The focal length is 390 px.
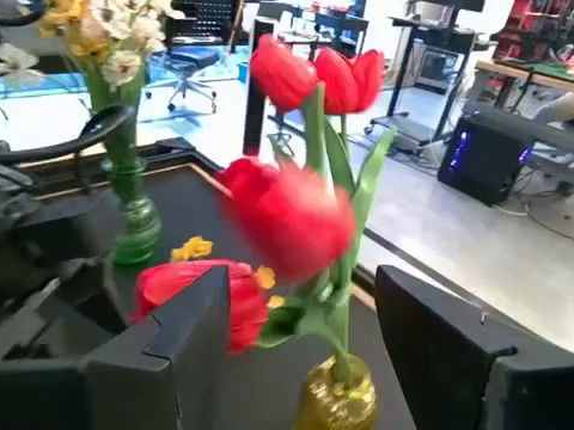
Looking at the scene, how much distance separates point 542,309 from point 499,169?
1.15 metres

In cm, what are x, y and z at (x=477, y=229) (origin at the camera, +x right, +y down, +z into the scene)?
(123.8, 9.7, 254.3)

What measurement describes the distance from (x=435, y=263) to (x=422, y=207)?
64.2 cm

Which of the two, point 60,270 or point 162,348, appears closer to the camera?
point 162,348

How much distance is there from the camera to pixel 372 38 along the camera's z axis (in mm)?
4057

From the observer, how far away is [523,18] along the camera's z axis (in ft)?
11.13

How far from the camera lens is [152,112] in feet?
10.89

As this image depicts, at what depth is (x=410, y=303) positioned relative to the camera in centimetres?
8.4

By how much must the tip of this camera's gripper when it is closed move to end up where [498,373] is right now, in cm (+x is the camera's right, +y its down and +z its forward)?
(2.4, 0.5, -5.1)

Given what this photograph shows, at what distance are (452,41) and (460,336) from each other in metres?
3.43

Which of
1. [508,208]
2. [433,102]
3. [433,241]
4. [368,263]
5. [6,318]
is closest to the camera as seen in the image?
[6,318]

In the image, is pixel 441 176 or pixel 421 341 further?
pixel 441 176

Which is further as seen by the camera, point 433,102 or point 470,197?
point 433,102

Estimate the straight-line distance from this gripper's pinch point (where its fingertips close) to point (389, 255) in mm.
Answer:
2143

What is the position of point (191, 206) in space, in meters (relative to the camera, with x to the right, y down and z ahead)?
(-0.158, -0.015, 0.644)

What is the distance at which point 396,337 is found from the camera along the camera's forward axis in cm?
9.2

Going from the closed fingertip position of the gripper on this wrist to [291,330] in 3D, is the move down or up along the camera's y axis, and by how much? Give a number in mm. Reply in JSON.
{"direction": "down", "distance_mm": 52}

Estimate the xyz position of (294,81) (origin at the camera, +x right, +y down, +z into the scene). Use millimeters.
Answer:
(5, -86, 251)

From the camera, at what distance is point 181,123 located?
321.9 cm

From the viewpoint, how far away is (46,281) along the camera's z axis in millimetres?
263

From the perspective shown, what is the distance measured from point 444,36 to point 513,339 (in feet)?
11.32

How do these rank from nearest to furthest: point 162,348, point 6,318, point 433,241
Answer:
point 162,348, point 6,318, point 433,241

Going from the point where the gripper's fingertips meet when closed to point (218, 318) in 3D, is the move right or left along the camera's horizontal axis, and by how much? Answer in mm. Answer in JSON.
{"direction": "left", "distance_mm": 23}

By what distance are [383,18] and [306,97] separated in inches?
167.52

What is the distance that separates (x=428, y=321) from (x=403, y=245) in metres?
2.29

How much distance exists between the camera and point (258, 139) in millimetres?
2811

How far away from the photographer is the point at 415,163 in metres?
3.35
